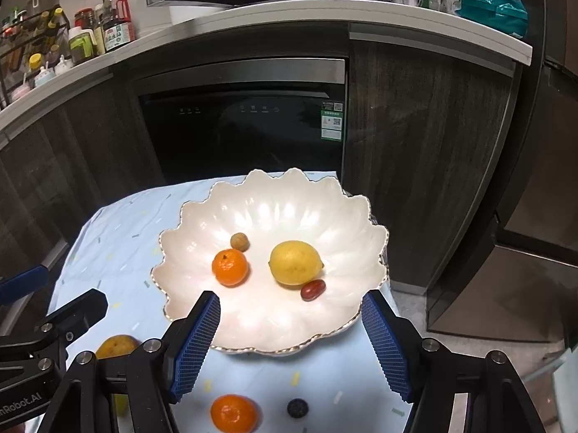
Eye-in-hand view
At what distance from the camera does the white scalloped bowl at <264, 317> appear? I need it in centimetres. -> 28.4 centimetres.
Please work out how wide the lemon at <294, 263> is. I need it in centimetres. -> 5.8 centimetres.
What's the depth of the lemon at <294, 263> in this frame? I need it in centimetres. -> 28.2 centimetres.
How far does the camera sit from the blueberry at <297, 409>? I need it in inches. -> 7.9 inches.
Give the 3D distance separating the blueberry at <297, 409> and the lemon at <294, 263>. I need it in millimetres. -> 158 millimetres.
